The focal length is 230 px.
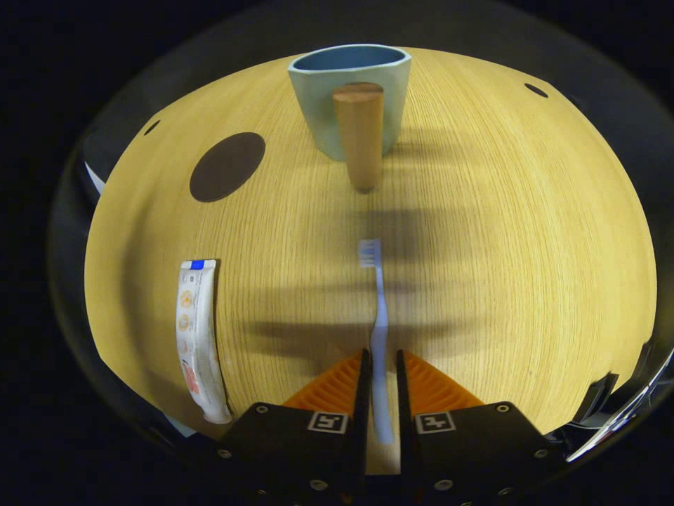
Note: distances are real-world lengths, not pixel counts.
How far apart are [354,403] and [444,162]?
19.5 cm

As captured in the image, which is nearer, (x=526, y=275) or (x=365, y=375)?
(x=365, y=375)

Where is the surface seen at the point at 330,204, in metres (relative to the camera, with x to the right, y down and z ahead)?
(-0.006, -0.040, 0.164)

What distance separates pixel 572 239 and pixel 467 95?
0.721 feet

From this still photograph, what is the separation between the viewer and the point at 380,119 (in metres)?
0.087

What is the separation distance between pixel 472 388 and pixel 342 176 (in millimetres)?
208

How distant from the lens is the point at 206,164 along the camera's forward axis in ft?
0.664

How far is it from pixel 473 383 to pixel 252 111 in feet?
1.244

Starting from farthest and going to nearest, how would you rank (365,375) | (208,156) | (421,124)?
(208,156) > (421,124) > (365,375)

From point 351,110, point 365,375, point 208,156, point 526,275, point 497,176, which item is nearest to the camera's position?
point 351,110

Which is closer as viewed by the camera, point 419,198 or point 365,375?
point 365,375

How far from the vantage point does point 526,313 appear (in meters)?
0.118

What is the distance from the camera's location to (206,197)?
0.625ft

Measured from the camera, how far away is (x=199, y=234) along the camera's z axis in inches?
7.14

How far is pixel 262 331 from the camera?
152 mm

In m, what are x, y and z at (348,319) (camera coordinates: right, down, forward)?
(0.007, 0.049, 0.143)

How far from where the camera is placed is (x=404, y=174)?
0.160 metres

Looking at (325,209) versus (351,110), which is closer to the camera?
(351,110)

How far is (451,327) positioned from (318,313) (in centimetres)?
9.1

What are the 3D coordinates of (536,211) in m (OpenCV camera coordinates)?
(0.166, -0.043, 0.133)

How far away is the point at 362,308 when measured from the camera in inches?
5.64

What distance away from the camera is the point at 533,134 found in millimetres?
149

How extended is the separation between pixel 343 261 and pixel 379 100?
0.113 metres
